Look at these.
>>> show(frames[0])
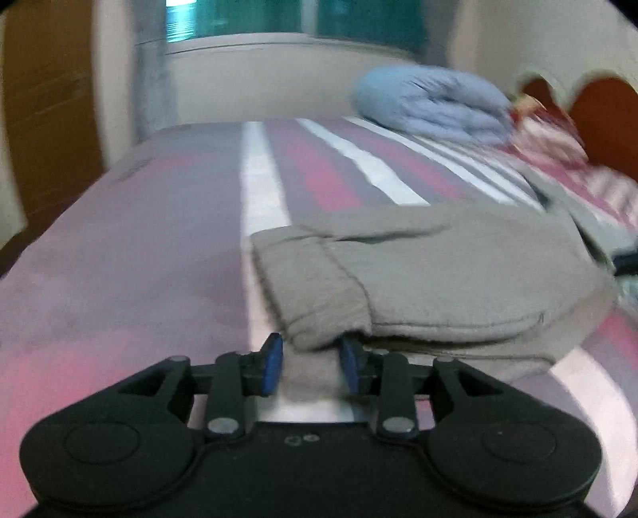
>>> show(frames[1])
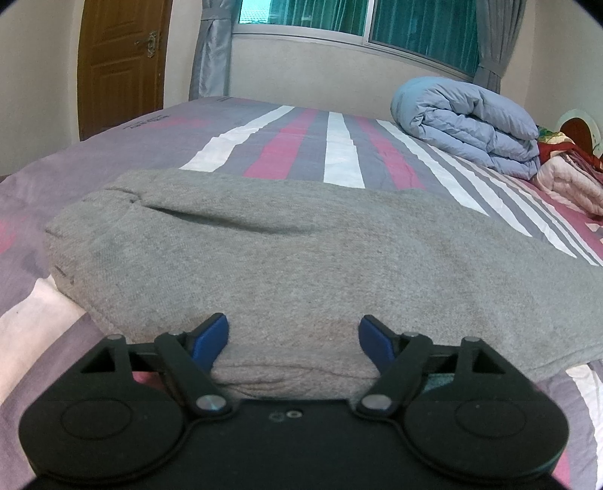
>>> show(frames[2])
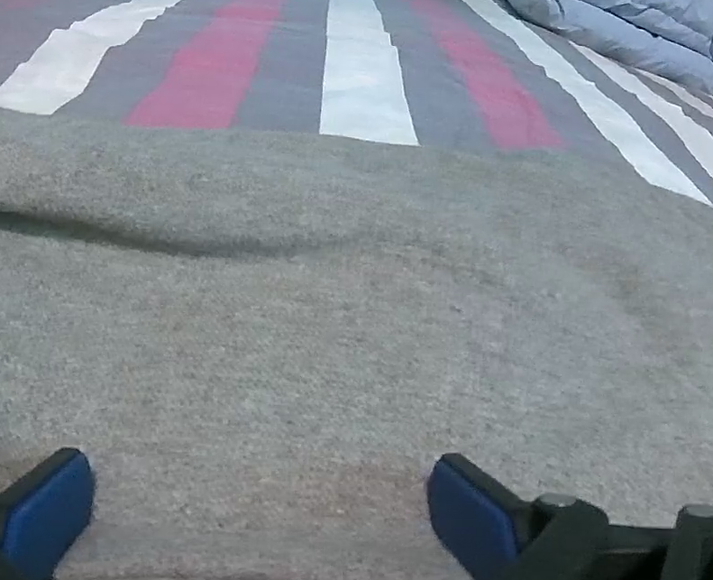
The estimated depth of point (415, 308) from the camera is 0.200 m.
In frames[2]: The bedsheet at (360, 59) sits 0.493 m from the camera.
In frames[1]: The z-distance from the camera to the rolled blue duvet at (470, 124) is 0.708 m.
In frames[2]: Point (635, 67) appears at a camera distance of 0.794 m.
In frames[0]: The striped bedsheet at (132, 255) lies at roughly 0.270 m from the camera.
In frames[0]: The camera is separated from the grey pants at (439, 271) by 0.202 m.
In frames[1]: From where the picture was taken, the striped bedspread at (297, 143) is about 0.494 m away.
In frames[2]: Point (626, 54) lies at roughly 0.796 m from the camera.
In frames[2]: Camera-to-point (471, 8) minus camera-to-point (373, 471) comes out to 0.741 m.
